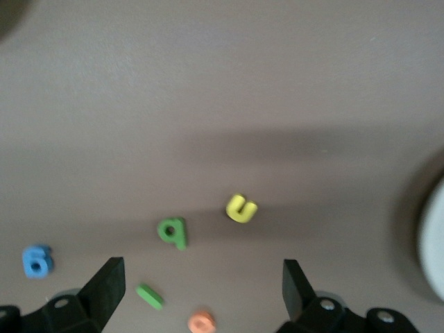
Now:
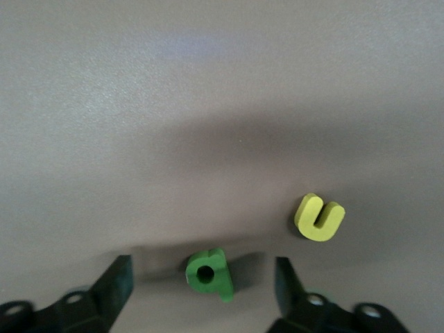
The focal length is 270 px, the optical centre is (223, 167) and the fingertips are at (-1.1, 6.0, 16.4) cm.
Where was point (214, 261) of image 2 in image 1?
[176, 225]
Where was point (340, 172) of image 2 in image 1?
[257, 183]
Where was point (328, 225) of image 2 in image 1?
[246, 214]
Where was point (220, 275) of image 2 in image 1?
[179, 233]
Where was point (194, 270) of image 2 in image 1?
[163, 227]
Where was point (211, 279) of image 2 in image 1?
[173, 234]
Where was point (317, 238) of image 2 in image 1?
[238, 220]
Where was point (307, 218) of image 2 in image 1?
[234, 208]
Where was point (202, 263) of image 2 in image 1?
[169, 224]
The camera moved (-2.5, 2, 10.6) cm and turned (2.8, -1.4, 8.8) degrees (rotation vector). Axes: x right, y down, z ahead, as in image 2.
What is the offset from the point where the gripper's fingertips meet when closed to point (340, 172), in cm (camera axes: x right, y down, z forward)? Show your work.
Match in image 1: (257, 183)
Lens distortion: small
Without the rotation = (257, 183) rotated by (-2.8, 1.4, -8.8) degrees = (267, 190)
Shift in x = 267 - 340 = -73 px
Pixels from centre = 267 - 223 = 44 px
Depth = (focal length · move right - pixels from centre · move ahead) / shift = (270 · (-2.5) - 44 · 10.6) / (-73) = (-675 - 466.4) / (-73) = -1141.4 / (-73) = 15.6 cm
Right of the camera = (x - centre x) · depth / focal length = (340 - 223) · 15.6 / 270 = 6.8 cm
Down from the camera = (y - centre y) · depth / focal length = (172 - 167) · 15.6 / 270 = 0.3 cm
Offset = (right, down, depth) - fingertips = (6.8, 0.3, 15.6) - (-1.1, 6.0, 16.4) = (7.9, -5.7, -0.8) cm
Between the fingers? no
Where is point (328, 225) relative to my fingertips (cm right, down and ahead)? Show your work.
Match in image 1: (246, 214)
Lens distortion: small
Without the rotation = (246, 214) rotated by (-2.8, 1.4, -8.8) degrees = (261, 223)
Shift in x = 261 - 328 = -67 px
Pixels from centre = 261 - 223 = 38 px
Depth = (focal length · move right - pixels from centre · move ahead) / shift = (270 · (-2.5) - 38 · 10.6) / (-67) = (-675 - 402.8) / (-67) = -1077.8 / (-67) = 16.1 cm
Right of the camera = (x - centre x) · depth / focal length = (328 - 223) · 16.1 / 270 = 6.3 cm
Down from the camera = (y - centre y) · depth / focal length = (225 - 167) · 16.1 / 270 = 3.5 cm
Offset = (right, down, depth) - fingertips = (6.3, 3.5, 16.1) - (-1.1, 6.0, 16.4) = (7.4, -2.5, -0.3) cm
Between the fingers? no
